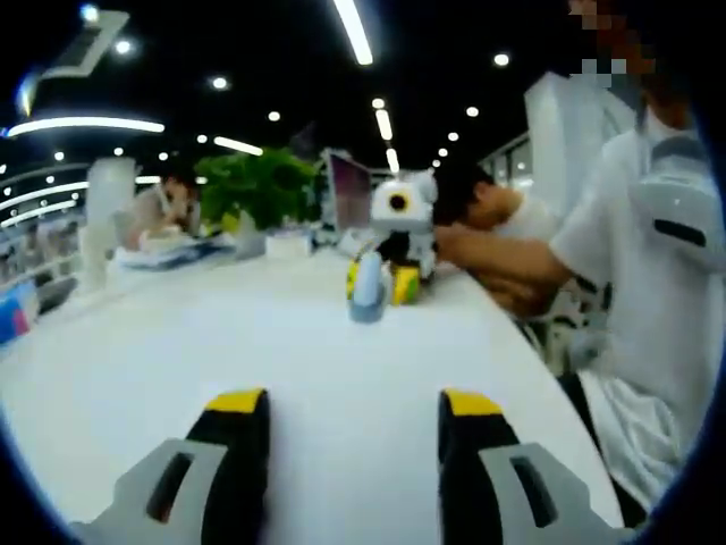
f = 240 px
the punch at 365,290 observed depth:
21 cm
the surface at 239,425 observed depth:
7 cm
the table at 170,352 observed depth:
14 cm
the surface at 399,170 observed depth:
527 cm
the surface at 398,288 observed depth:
23 cm
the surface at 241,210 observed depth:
46 cm
